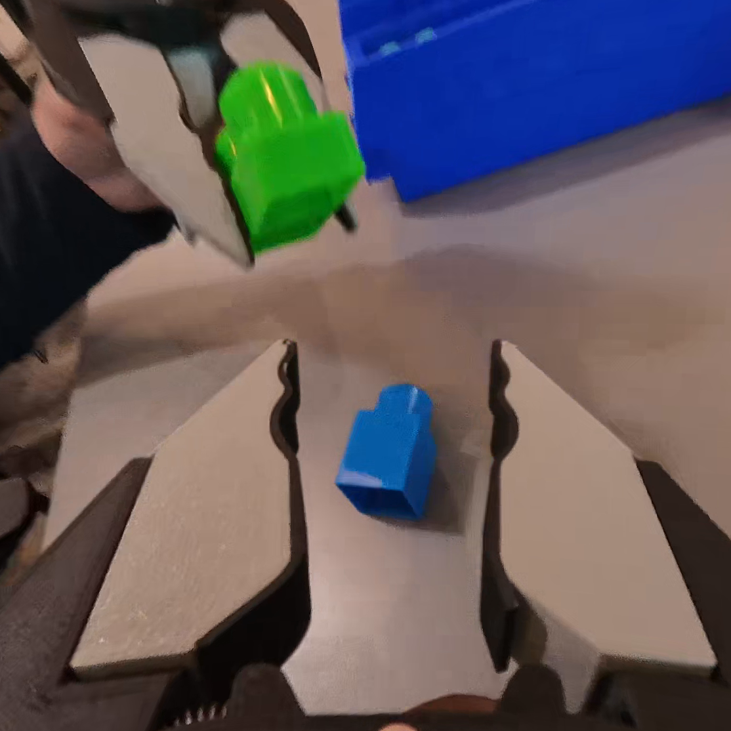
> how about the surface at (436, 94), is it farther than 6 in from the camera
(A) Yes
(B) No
(A)
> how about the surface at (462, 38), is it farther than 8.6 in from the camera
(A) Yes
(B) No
(A)
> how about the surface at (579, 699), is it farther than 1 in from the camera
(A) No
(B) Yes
(B)
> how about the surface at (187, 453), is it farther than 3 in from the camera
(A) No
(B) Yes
(B)
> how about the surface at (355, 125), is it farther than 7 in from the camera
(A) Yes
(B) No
(A)
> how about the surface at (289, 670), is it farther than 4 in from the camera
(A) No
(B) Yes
(B)
